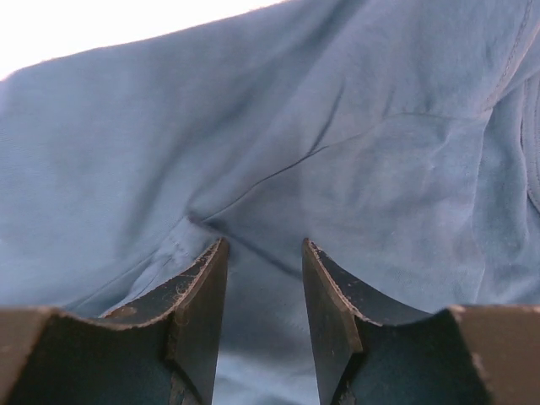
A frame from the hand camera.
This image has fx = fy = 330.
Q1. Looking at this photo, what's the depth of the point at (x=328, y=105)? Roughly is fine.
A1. 15 centimeters

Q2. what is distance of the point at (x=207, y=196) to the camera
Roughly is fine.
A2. 15 centimeters

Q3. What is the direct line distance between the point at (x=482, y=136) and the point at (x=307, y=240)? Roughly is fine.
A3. 10 centimeters

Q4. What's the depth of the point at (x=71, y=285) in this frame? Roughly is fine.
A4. 15 centimeters

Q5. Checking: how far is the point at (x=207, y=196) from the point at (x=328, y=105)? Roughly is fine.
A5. 7 centimeters

